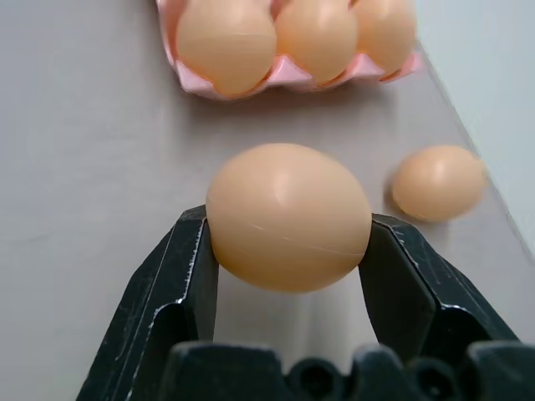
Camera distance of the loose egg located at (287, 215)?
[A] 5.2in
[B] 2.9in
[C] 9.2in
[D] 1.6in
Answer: B
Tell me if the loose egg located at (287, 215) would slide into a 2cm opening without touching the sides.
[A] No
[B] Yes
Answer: A
